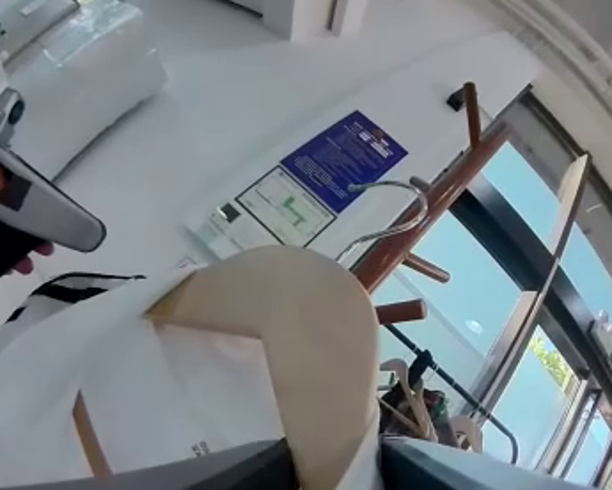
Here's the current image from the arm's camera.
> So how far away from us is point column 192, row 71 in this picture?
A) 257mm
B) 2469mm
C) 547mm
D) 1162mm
D) 1162mm
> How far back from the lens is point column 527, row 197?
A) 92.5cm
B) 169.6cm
B) 169.6cm
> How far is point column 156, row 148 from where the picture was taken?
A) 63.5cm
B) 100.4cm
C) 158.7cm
B) 100.4cm
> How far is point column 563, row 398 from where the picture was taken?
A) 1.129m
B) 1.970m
A) 1.129m
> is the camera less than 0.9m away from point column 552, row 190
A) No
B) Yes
A) No
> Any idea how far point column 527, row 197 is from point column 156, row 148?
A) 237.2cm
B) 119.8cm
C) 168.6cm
A) 237.2cm
